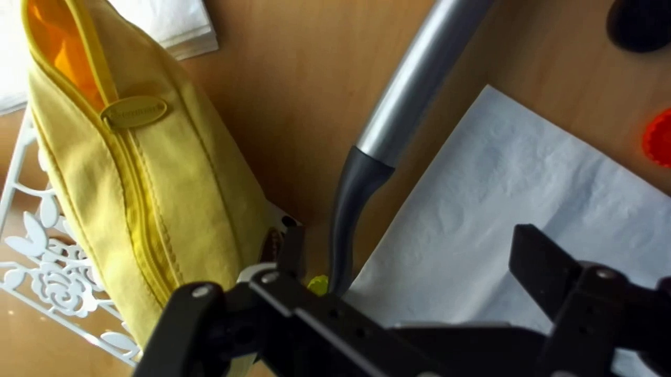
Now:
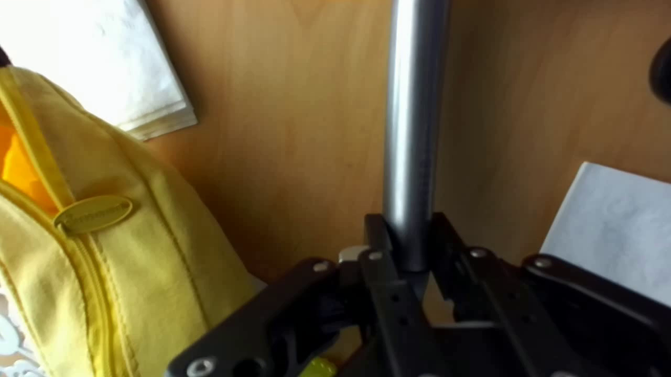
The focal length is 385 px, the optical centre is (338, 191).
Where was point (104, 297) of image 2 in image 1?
[139, 184]
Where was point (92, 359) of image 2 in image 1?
[130, 233]
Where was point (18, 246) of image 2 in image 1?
[66, 137]
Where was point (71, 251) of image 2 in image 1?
[112, 144]
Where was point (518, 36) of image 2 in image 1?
out of view
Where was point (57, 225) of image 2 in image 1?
[103, 118]
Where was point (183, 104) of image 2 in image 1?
[208, 29]
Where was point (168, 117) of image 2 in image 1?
[193, 41]
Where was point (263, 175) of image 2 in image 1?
[275, 99]
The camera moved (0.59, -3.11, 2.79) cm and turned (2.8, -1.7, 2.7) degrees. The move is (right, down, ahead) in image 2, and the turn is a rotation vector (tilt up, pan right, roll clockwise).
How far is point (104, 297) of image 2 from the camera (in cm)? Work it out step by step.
Match in image 1: (139, 184)
Lens distortion: small
Without the rotation = (139, 184) rotated by (-2.8, 1.7, -2.7) degrees = (153, 212)
Parallax in y = 212 - 297 = -85 px
Pixels from centre = 212 - 191 = 21 px
Depth = (focal length * move down - pixels from centre * move ahead) / parallax = (385 * (-3.11) - 21 * 2.79) / (-85) = (-1197.35 - 58.59) / (-85) = -1255.94 / (-85) = 14.8 cm
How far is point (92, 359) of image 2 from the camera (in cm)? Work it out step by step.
Match in image 1: (130, 233)
Lens distortion: small
Without the rotation = (130, 233) rotated by (-2.8, 1.7, -2.7) degrees = (146, 261)
Parallax in y = 261 - 359 = -98 px
Pixels from centre = 261 - 191 = 70 px
Depth = (focal length * move down - pixels from centre * move ahead) / parallax = (385 * (-3.11) - 70 * 2.79) / (-98) = (-1197.35 - 195.3) / (-98) = -1392.65 / (-98) = 14.2 cm
